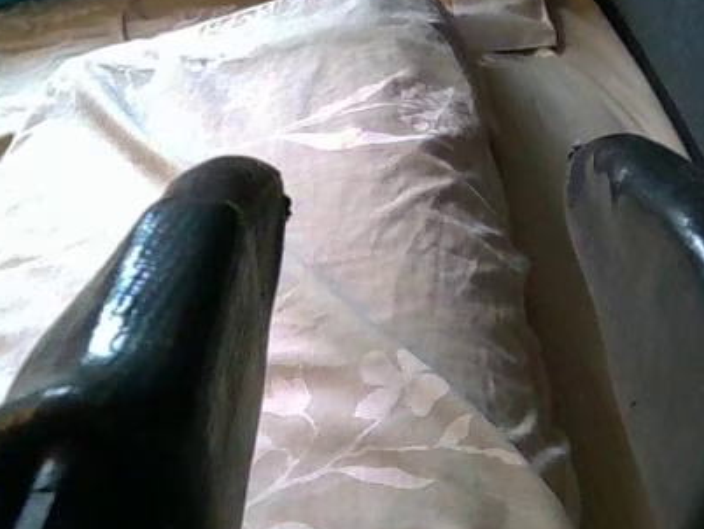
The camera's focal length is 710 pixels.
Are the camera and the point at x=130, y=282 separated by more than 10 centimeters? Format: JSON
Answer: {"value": false}
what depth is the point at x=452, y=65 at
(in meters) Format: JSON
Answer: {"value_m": 0.48}
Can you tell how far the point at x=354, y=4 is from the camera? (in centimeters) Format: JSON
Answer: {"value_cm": 53}
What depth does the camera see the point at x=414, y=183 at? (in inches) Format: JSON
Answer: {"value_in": 15}
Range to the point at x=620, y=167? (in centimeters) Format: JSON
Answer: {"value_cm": 8}
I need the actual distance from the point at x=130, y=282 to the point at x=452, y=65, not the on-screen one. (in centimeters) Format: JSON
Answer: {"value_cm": 45}
